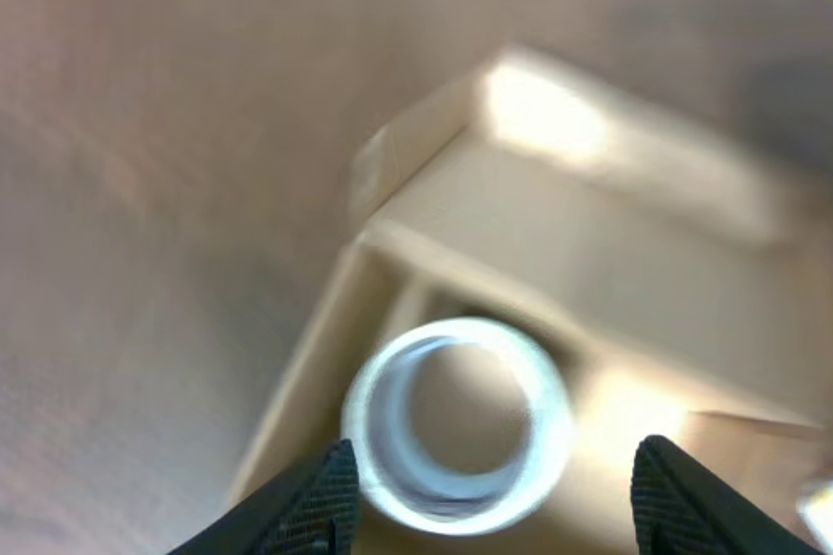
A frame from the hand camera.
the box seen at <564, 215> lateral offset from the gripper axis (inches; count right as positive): 1.4
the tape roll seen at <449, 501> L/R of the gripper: left
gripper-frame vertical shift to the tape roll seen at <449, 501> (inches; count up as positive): -5.2
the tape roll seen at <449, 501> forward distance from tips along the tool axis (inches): 4.7
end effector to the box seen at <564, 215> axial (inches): 7.9
